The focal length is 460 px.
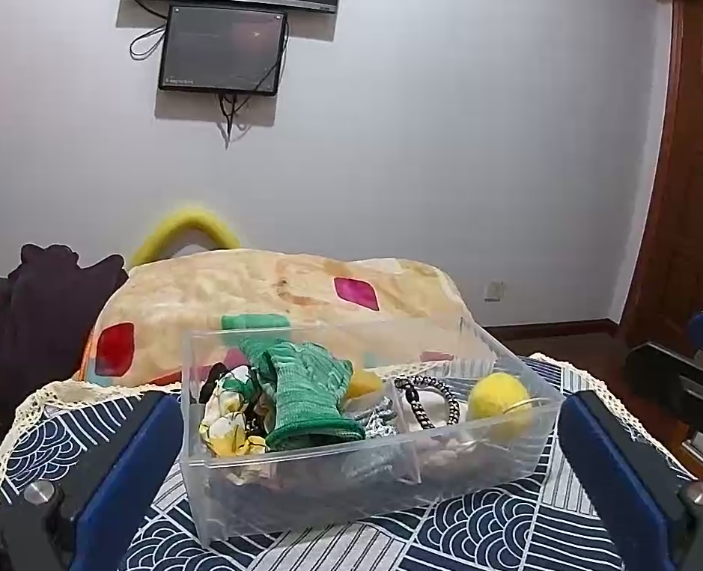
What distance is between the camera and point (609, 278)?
7.373ft

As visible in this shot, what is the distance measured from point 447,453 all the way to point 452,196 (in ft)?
5.322

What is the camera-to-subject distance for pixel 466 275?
195.6cm

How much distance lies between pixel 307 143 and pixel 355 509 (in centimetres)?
144.8

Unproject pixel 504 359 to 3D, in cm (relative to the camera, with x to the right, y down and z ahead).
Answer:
(12.7, 6.2, 36.6)

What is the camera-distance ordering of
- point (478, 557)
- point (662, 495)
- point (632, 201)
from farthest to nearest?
point (632, 201), point (478, 557), point (662, 495)

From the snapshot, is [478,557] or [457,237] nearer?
[478,557]

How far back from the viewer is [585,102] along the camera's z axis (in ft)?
5.917

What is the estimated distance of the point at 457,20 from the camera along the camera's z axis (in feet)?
5.009

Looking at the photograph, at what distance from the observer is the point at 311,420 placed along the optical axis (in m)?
0.243

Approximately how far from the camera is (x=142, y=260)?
1.516 meters

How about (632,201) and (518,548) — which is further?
(632,201)

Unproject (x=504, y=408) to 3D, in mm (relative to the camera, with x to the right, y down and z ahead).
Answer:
(101, 83, 288)

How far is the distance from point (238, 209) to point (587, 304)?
184.6 centimetres

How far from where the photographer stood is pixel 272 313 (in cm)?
74.0

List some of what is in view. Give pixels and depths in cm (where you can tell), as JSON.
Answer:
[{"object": "clear plastic box", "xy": [373, 447]}, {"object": "green glove", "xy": [308, 402], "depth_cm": 25.1}]

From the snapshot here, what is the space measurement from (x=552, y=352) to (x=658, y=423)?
74.9cm

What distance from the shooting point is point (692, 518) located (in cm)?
5.6
